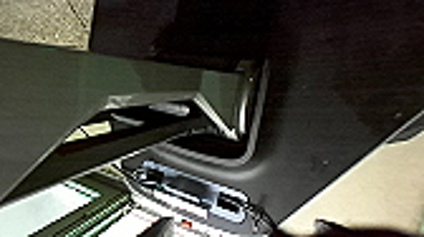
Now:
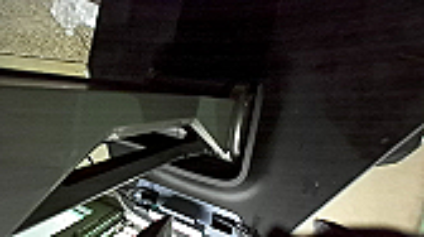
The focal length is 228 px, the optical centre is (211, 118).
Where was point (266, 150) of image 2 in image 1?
[272, 128]
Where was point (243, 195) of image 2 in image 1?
[248, 174]
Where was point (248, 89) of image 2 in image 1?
[253, 65]
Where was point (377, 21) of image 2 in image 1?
out of view
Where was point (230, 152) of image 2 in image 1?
[236, 130]
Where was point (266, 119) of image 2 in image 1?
[272, 97]
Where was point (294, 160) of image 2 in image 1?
[301, 138]
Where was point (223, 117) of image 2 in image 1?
[228, 93]
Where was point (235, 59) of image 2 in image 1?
[240, 34]
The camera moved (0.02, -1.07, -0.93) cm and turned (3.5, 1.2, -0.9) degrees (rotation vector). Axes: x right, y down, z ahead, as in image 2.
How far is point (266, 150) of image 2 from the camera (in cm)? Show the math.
Same point in image 1: (272, 128)
Lens distortion: small
Corrected for the turn = (272, 128) rotated by (-3.5, -1.2, 0.9) degrees = (267, 143)
Disparity in y = 143 - 150 = -7 px, too small to triangulate
Depth by eye ≈ 34.7 cm
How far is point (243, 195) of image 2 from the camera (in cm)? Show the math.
Same point in image 1: (248, 174)
Lens distortion: small
Corrected for the turn = (248, 174) rotated by (-3.5, -1.2, 0.9) degrees = (243, 189)
Disparity in y = 189 - 195 = -6 px, too small to triangulate
Depth by eye ≈ 37.0 cm
